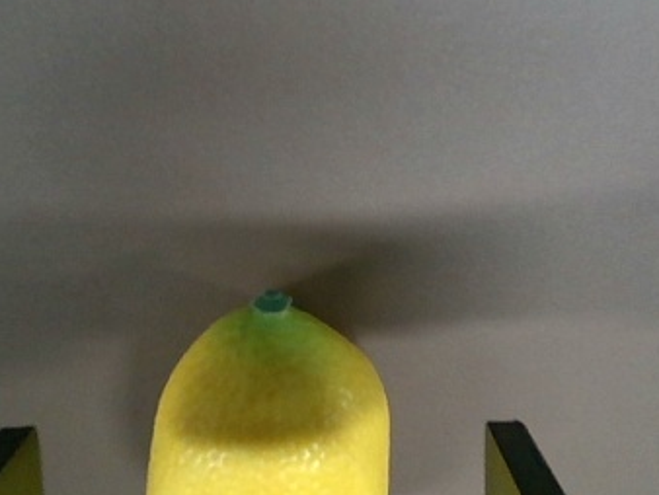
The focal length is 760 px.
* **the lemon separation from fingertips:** 1.0 centimeters
